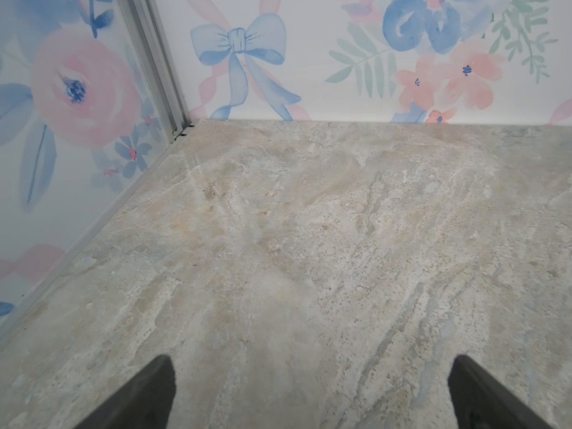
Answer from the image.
- What depth does the camera see pixel [550, 214] at, in mm?
- 250 mm.
- Is it the case that pixel [254, 230] lies farther from the camera than pixel [179, 309]? Write 1 for yes and 0 for no.
- 1
- depth check: pixel [81, 43] beyond pixel [463, 386]? Write 1 for yes and 0 for no.
- 1
- How far would I have to move to get from pixel [111, 82] to pixel [81, 43] in a straight line, in mm?
- 50 mm.
- What distance separates pixel [111, 82] from the camera, in mm?
- 395 mm.
- Quick sanity check: pixel [130, 427] more than 110 mm out from the camera? Write 1 for yes and 0 for no.
- 0
